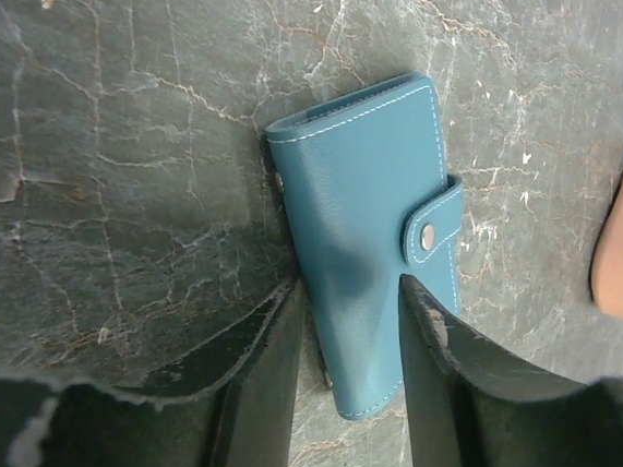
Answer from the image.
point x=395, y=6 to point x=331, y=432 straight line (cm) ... 16.0
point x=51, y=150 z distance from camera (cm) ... 10.0
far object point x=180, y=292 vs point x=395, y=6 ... point x=395, y=6
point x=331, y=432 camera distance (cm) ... 18.3
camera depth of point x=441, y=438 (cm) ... 7.4
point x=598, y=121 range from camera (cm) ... 35.3
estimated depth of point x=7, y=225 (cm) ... 9.7
